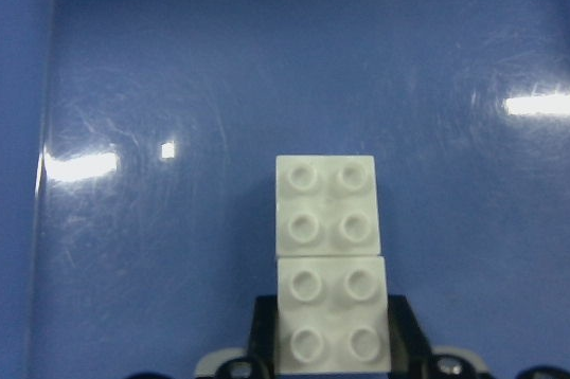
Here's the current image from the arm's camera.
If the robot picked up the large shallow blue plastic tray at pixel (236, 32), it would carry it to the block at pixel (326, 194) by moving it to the right in the frame.
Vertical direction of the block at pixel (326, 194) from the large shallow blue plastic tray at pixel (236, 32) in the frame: down
